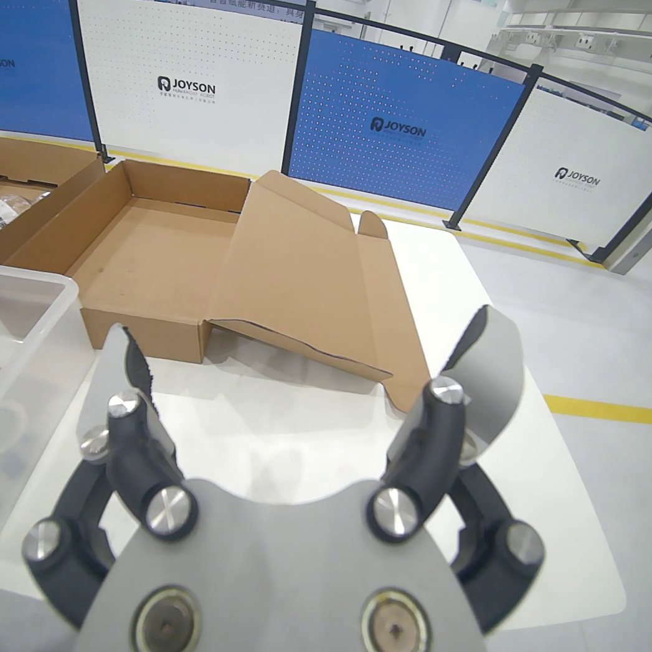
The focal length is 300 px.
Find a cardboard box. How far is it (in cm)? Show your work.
Location: (160, 253)
Edges: (40, 229), (407, 304)
Size in the image = sqrt((407 - 40)**2 + (304 - 229)**2) = 375 px
Physical size ~ 48.3 cm
Distance = focal length * physical size / size in the image = 300 * 48.3 / 375 = 38.6 cm
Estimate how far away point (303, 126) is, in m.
2.161
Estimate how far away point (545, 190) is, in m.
2.263
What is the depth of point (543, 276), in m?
2.155
